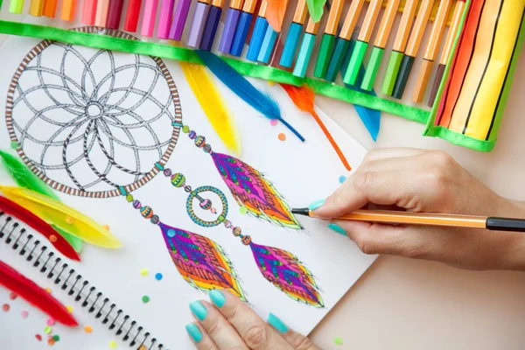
The estimated width of the yellow feather at <212, 104> is 1.7cm.
The span of the colored marker at <305, 49> from edge to edge is 0.8cm.
The distance from the yellow feather at <212, 104> to the colored marker at <305, 49> is 8.6cm.
The straight-line distance between the blue feather at <244, 88> and the orange feather at <308, 107> is 5.3cm.
